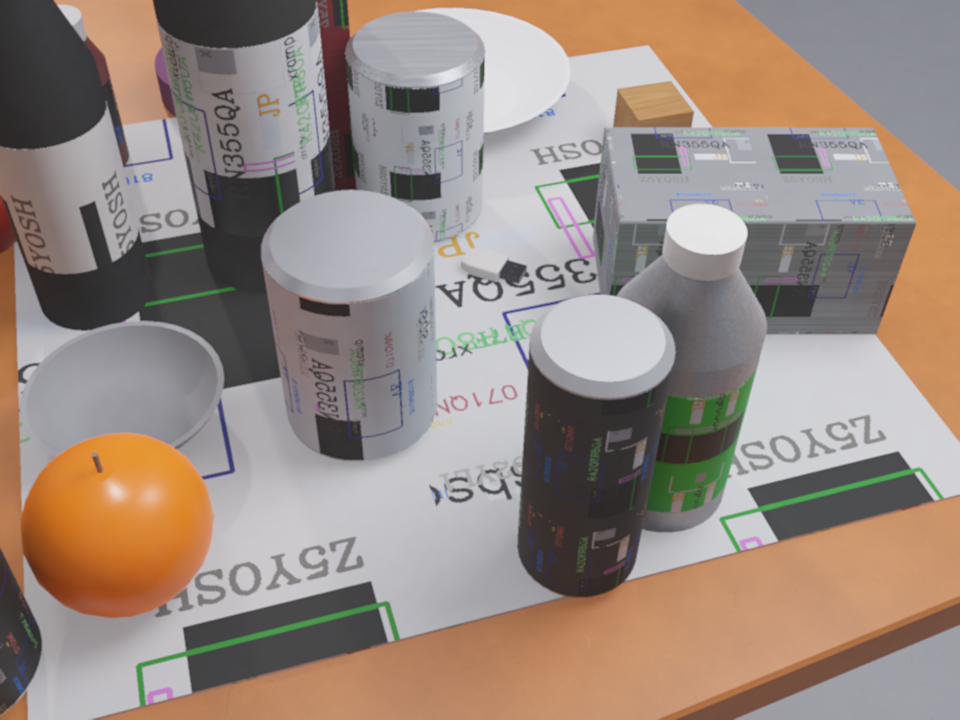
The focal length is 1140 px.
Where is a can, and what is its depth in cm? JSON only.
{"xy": [420, 115], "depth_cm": 59.1}
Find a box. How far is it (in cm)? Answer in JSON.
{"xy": [788, 205], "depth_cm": 56.1}
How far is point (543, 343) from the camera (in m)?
0.409
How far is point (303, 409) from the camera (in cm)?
52.3
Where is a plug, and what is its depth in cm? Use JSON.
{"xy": [492, 265], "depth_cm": 63.3}
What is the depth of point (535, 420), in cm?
42.6
